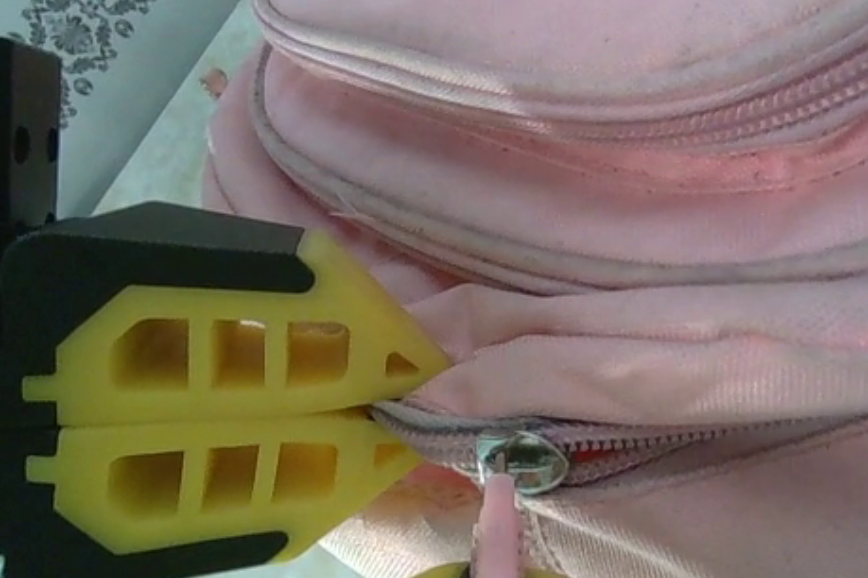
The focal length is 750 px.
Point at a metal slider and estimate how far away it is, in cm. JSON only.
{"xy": [524, 461], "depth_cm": 10.5}
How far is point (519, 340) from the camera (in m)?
0.109
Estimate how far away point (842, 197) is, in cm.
10.3
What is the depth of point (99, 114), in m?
0.635
